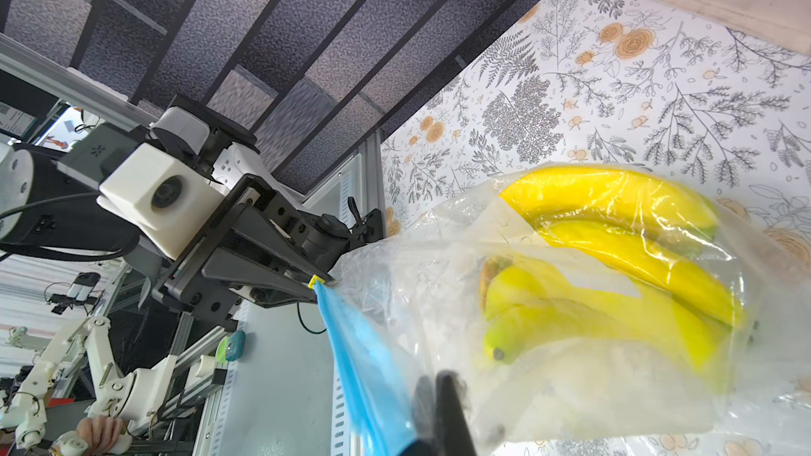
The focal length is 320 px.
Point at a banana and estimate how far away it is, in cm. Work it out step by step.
Location: (615, 246)
Endpoints: (640, 279), (656, 244)
Size in pixels = √((656 − 640)² + (279 − 244)²) = 38 px
True size ≈ 2.6 cm
Distance = focal length × true size / size in pixels = 320 × 2.6 / 38 = 21.9 cm
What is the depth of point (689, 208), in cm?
21.2
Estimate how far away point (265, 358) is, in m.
0.63
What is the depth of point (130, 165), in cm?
15.6
